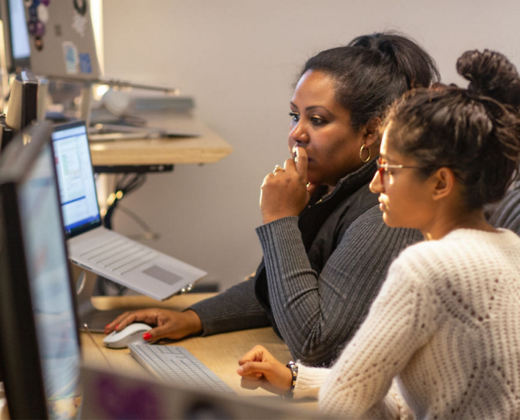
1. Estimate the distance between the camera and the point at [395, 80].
The image puts the point at [395, 80] at a depth of 234 cm.
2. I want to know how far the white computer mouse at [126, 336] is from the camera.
From the lens, the white computer mouse at [126, 336] is about 237 cm away.
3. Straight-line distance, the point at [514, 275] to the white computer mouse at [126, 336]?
The direct distance between the point at [514, 275] and the white computer mouse at [126, 336] works out to 98 cm.
